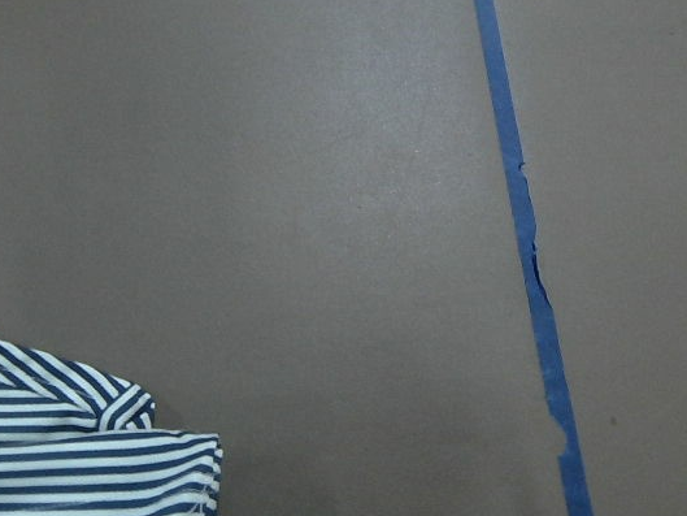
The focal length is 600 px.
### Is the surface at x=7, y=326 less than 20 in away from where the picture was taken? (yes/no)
Yes

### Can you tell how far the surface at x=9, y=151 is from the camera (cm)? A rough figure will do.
28 cm

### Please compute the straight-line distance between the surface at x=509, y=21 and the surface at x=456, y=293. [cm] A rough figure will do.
15 cm

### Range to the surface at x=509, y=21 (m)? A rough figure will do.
0.31 m

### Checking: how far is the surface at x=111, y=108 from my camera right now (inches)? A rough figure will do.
12 in

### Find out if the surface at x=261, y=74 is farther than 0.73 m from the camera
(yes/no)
No

